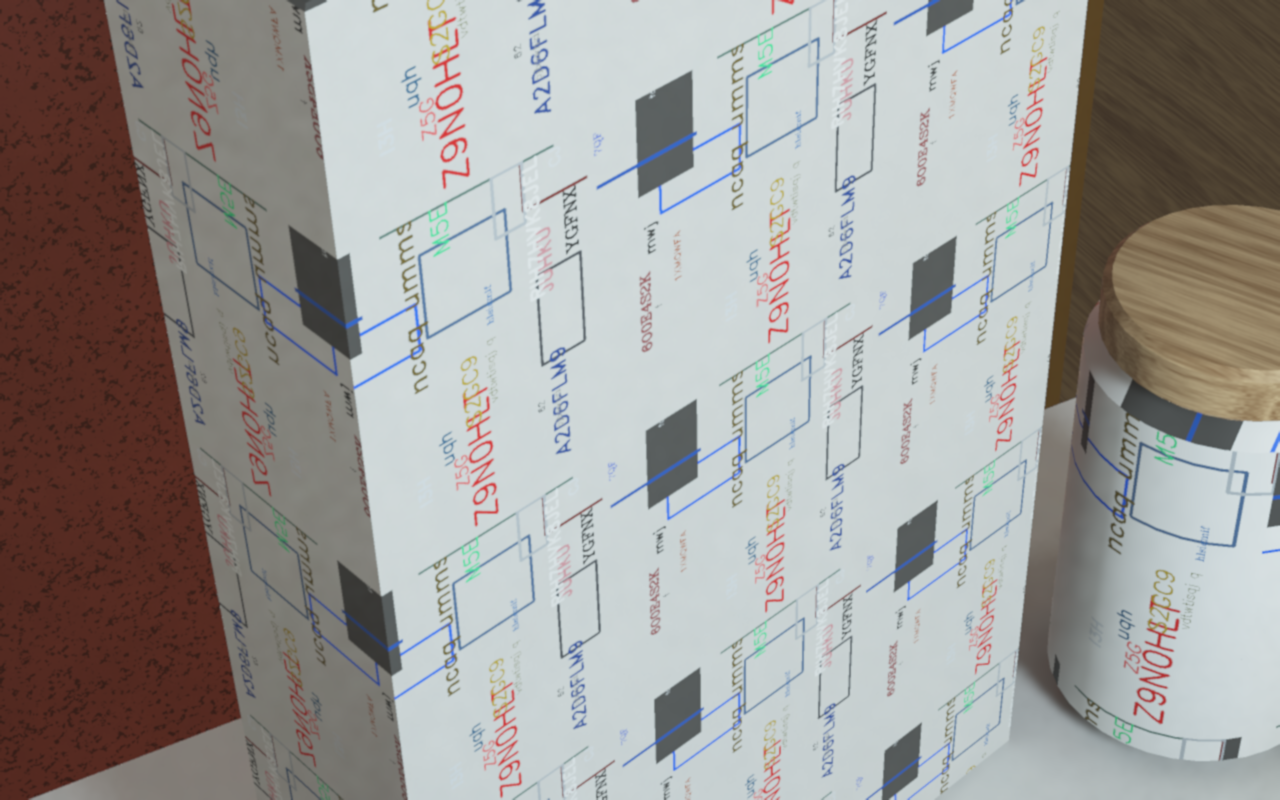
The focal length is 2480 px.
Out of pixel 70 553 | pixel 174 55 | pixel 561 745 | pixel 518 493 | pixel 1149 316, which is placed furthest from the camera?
pixel 70 553

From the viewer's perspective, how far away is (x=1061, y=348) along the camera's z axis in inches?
65.25

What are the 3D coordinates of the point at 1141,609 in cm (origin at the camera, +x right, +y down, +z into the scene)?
(12.1, 5.1, 59.7)

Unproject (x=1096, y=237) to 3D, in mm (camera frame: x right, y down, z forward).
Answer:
(429, -153, 2325)

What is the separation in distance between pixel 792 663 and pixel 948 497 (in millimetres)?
52

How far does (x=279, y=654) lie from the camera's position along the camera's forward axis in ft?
1.565

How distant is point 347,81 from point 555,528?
4.62 inches

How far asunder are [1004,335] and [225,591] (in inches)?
6.91

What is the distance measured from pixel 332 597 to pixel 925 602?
174 mm

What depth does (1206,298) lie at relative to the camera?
566mm

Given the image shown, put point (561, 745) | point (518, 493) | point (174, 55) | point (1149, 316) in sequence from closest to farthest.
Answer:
point (174, 55) < point (518, 493) < point (561, 745) < point (1149, 316)

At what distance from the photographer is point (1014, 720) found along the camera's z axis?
64.3 cm

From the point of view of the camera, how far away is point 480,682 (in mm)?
460

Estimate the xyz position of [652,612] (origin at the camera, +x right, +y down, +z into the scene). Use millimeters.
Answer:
(2, 42, 490)

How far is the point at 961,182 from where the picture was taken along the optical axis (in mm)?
494

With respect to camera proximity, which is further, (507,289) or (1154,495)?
(1154,495)

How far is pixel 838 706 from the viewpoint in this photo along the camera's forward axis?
56.3 cm

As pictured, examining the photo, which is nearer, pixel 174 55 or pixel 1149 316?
pixel 174 55

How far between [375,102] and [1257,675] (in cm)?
32.2

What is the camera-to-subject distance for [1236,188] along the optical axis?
2379 mm

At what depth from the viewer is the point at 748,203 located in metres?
0.447

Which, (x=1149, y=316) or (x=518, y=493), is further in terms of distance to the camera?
(x=1149, y=316)

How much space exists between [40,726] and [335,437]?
0.564 m
